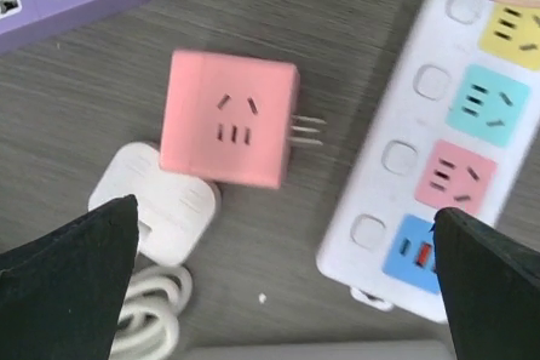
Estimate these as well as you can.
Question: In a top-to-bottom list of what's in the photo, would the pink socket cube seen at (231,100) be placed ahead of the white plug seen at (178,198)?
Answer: yes

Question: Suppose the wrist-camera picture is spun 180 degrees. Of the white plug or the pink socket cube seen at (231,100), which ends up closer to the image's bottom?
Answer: the pink socket cube

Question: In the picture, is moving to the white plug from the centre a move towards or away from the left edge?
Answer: towards

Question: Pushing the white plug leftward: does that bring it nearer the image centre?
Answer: no

